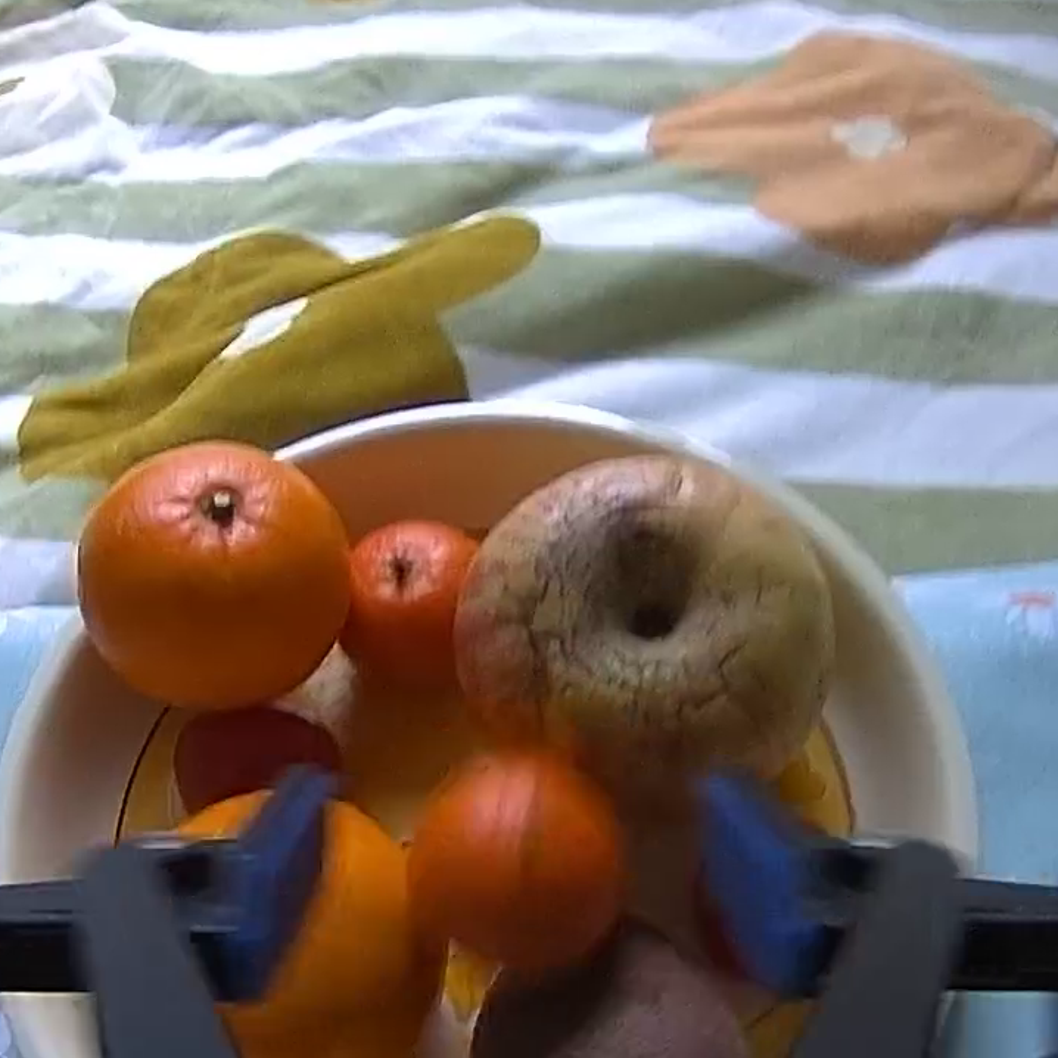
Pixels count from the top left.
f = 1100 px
I'm about to grab the wrinkled brown apple at column 647, row 624. How wide is it? Report lengths in cm. Roughly is fine. Format: JSON
Answer: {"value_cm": 7}
Report the depth value at the wrinkled brown apple at column 647, row 624. Report lengths in cm. Roughly is fine. Format: JSON
Answer: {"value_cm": 20}
